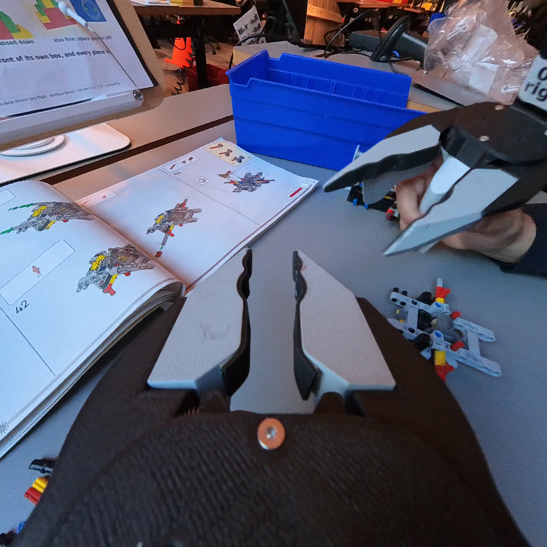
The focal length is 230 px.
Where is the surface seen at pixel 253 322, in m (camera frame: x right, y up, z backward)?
(-0.017, -0.043, -0.200)

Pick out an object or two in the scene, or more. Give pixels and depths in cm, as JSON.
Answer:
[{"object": "small grey brick assembly", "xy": [441, 328], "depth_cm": 18.8}, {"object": "open instruction booklet", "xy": [183, 213], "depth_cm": 27.0}, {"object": "grey table", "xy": [340, 236], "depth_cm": 28.2}, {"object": "darker brick assembly", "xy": [373, 201], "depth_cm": 22.9}, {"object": "printed sheet", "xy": [59, 59], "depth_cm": 24.8}, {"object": "blue bin", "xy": [319, 112], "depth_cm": 31.7}]

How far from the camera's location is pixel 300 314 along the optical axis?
0.09 m

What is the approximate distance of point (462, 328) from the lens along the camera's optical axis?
0.662 feet

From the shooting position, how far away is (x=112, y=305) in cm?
16.2

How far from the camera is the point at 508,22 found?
43.7cm

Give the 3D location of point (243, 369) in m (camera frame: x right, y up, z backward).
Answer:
(-0.010, -0.032, -0.076)

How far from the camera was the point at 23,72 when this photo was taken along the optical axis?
228 mm

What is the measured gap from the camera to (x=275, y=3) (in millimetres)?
3053

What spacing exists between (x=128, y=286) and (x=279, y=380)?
0.437 feet

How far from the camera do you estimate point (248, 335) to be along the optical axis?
0.08 metres

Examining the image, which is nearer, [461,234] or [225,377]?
[225,377]

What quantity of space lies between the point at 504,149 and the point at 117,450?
0.26 meters

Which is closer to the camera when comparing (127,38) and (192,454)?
(192,454)

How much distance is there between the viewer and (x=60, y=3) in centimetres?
24.3

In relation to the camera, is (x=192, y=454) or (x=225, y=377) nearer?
(x=192, y=454)

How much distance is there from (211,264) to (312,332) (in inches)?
6.77

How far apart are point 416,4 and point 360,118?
21.640 ft
